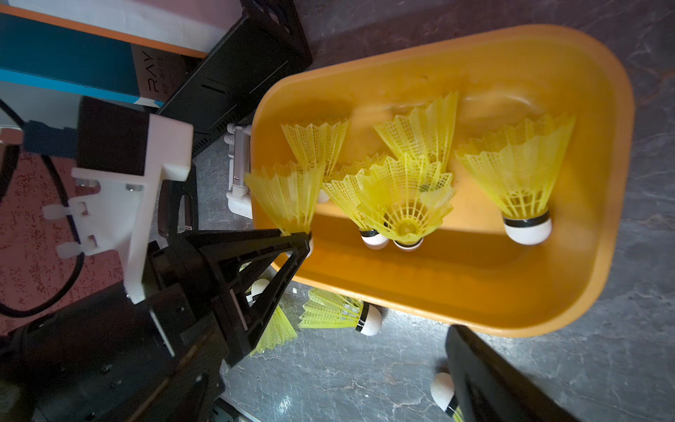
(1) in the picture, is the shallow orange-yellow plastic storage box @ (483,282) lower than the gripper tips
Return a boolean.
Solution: false
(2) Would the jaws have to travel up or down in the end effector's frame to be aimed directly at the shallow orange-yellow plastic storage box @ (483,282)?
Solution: down
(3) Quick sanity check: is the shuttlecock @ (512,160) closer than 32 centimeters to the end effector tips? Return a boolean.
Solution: true
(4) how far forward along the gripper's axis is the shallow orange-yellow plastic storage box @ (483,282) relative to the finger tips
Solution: about 3.2 inches
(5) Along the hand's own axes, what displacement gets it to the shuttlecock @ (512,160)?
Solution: 4.1 inches to the right / 1.9 inches up / 2.9 inches forward
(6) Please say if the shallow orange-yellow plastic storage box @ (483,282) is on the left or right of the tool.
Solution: right
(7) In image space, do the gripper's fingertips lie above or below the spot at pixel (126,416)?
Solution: above
